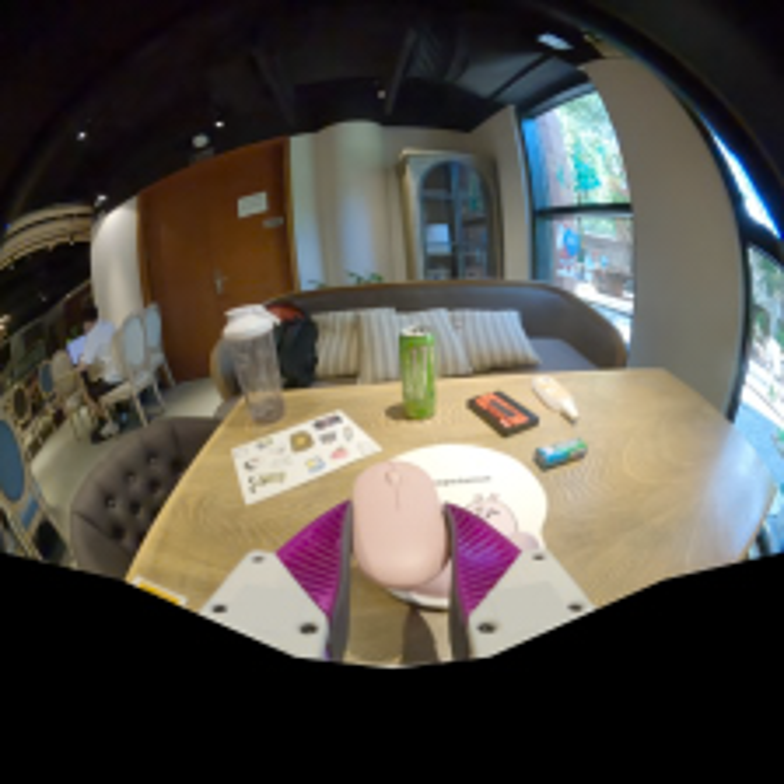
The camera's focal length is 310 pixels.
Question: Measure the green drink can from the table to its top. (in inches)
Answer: Roughly 5.7 in.

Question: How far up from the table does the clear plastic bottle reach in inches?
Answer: Roughly 7.9 in.

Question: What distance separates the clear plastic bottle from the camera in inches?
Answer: Roughly 18.0 in.

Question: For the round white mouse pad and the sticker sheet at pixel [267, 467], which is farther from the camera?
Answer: The sticker sheet.

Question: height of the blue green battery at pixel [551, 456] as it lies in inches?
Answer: Roughly 0.8 in.

